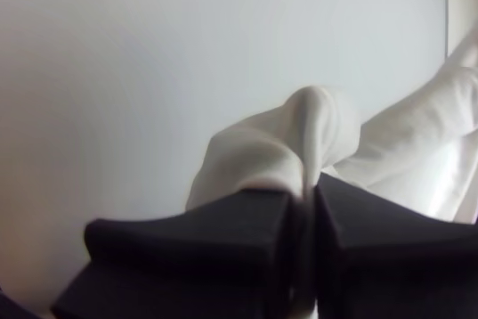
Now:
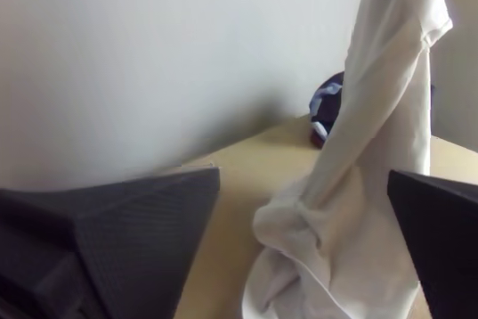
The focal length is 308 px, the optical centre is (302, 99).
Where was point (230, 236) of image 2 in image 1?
out of view
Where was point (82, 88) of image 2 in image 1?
[166, 192]
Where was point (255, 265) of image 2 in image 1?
out of view
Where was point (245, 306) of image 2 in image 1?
out of view
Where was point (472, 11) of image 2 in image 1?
out of view
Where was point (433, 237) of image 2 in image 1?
on the gripper
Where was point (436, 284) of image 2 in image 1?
on the gripper
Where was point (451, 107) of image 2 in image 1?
out of view
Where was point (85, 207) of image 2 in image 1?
on the gripper
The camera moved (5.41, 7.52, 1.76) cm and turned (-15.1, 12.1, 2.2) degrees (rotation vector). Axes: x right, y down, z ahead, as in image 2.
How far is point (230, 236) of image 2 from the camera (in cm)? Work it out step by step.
In image 1: out of view, so can't triangulate
Estimated depth ≈ 43.1 cm
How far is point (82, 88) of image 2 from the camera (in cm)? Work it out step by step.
In image 1: (166, 192)
Lens distortion: too large to triangulate
Estimated depth ≈ 48.1 cm
